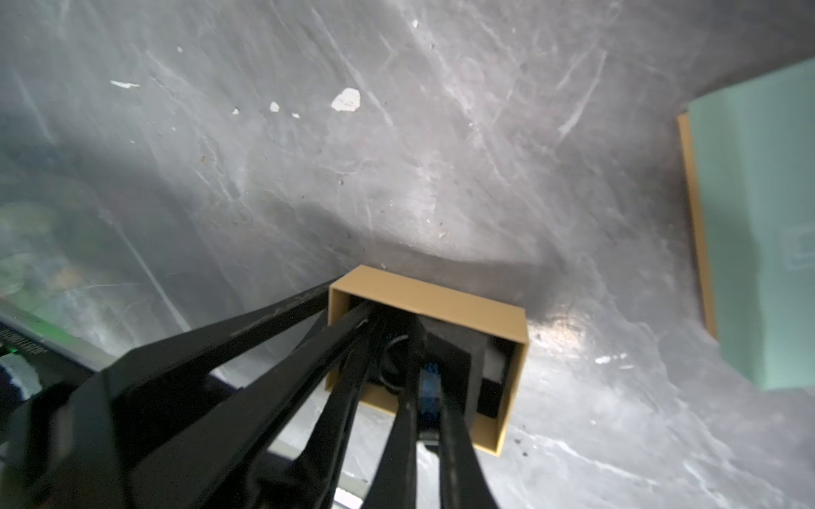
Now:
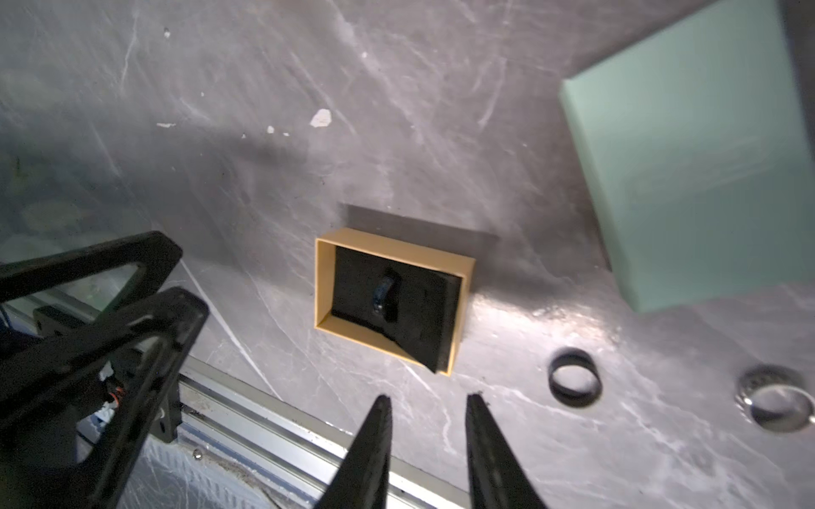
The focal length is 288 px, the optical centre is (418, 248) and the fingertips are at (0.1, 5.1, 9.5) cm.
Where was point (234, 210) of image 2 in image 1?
[216, 204]
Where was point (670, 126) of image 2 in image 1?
out of view
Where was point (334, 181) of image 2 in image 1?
[357, 182]
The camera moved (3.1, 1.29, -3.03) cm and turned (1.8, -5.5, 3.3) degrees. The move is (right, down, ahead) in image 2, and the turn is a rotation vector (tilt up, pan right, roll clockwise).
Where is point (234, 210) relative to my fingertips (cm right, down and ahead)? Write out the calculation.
In image 1: (216, 204)
Lens distortion: small
Corrected for the turn = (216, 204) rotated by (-1.8, 5.5, -3.3) degrees = (254, 226)
Shift in x = 254 - 234 = 20 px
Pixels from centre = 254 - 418 = -164 px
Depth = (focal length · move right - pixels from centre · move ahead) / shift = (288 · 3.1 - (-164) · (-3.03)) / 20 = (892.8 - 496.92) / 20 = 395.88 / 20 = 19.8 cm
Right of the camera ≈ -12.8 cm
Down from the camera ≈ -2.5 cm
From the fingertips = (right, down, depth) - fingertips = (-12.8, -2.5, 19.8) - (0.1, 5.1, 9.5) = (-12.9, -7.6, 10.3) cm
Between the fingers? no
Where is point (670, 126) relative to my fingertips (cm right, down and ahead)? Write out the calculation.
In image 1: out of view, so can't triangulate
Depth ≈ 8.6 cm
Right of the camera ≈ 7.6 cm
Down from the camera ≈ -3.4 cm
From the fingertips = (right, down, depth) - fingertips = (7.6, -3.4, 8.6) - (0.1, 5.1, 9.5) = (7.5, -8.5, -0.9) cm
Between the fingers? no
